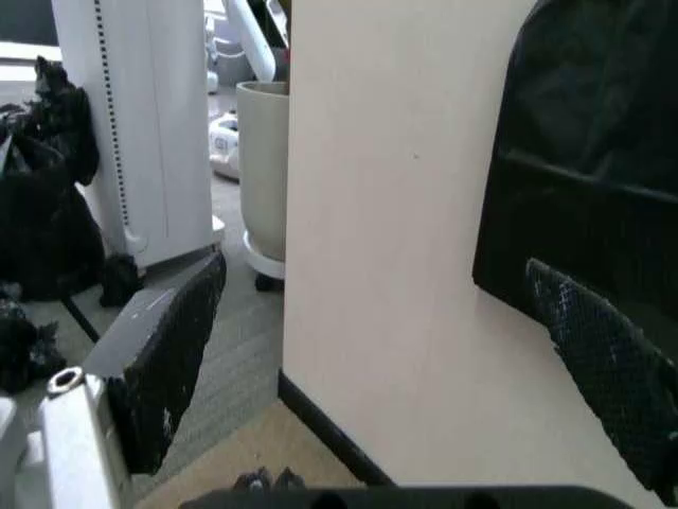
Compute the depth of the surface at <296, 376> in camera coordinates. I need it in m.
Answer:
Approx. 0.793 metres.
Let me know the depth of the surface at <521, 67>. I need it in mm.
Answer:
Approx. 344 millimetres.
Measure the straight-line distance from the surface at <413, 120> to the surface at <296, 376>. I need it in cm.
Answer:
Approx. 51.5 centimetres.
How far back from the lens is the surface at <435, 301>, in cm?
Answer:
Approx. 50.2 centimetres.
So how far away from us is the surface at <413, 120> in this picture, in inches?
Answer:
Approx. 18.4 inches.
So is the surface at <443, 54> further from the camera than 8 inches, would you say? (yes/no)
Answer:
Yes.
